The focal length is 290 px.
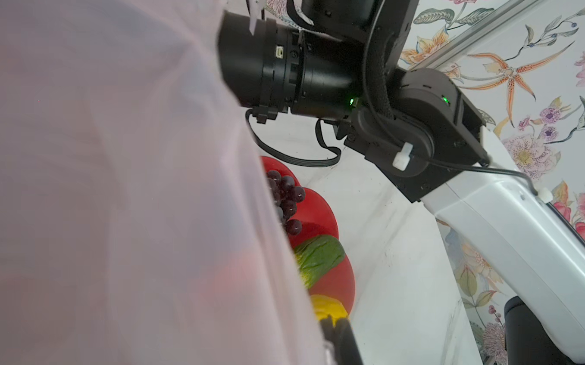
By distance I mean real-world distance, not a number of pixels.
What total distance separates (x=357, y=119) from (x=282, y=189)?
172 mm

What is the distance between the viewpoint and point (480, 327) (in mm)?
684

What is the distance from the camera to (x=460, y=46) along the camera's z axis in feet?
2.37

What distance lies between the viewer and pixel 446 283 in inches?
24.62

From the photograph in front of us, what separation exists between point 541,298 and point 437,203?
0.10 m

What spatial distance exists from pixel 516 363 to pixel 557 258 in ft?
0.41

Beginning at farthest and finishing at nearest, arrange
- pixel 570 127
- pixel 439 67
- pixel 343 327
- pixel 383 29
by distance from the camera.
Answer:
1. pixel 439 67
2. pixel 570 127
3. pixel 383 29
4. pixel 343 327

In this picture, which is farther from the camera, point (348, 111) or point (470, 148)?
point (348, 111)

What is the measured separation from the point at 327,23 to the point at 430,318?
56.5 cm

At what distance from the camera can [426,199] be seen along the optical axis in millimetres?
193

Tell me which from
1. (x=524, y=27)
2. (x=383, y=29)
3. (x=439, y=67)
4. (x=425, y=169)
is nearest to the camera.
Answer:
(x=383, y=29)

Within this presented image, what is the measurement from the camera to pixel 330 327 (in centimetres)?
8.3

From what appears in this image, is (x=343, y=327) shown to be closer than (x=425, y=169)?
Yes

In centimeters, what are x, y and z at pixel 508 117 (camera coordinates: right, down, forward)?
(54.2, -15.2, 65.0)

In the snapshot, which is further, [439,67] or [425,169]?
[439,67]

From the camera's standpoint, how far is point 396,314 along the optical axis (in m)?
0.48

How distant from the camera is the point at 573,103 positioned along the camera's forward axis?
55.1 centimetres

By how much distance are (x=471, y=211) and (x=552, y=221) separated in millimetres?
56

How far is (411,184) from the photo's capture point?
0.19 meters

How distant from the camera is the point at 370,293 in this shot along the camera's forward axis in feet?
1.51

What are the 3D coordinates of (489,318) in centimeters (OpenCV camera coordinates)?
(49.5, 32.0, 67.0)

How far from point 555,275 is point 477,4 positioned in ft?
2.31

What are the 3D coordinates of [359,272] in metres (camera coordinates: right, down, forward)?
(0.110, 0.135, 0.459)
